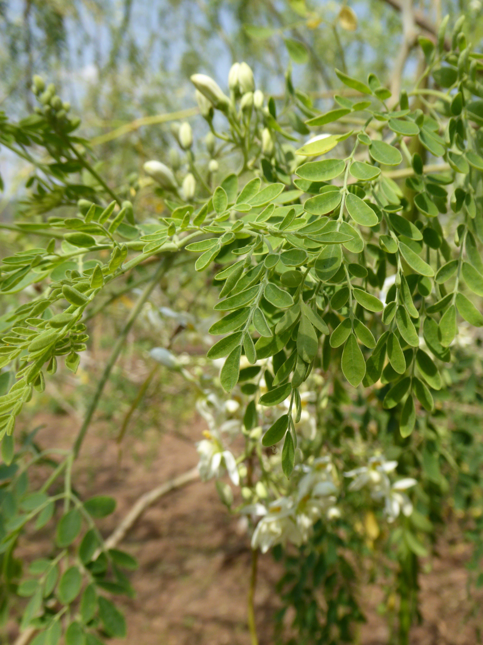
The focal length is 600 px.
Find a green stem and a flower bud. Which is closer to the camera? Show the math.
Green stem: at (117, 353), depth ≈ 23.1 cm
Flower bud: at (210, 91), depth ≈ 20.1 cm
Depths: 20.1 < 23.1
Answer: flower bud
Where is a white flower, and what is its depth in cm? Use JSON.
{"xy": [277, 526], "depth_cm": 20.4}
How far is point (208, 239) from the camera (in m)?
0.144
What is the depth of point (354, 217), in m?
0.141
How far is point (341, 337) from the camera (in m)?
0.140
